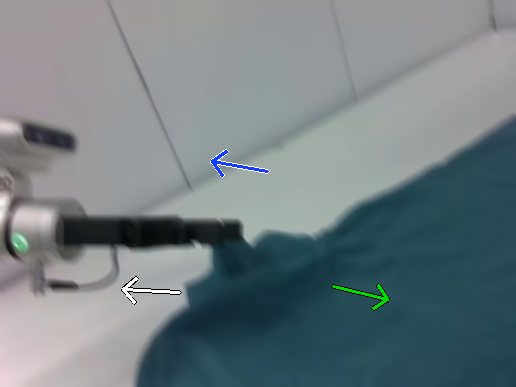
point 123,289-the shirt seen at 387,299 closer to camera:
the shirt seen at 387,299
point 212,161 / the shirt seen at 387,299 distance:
53.8 cm
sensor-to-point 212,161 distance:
89.2 cm
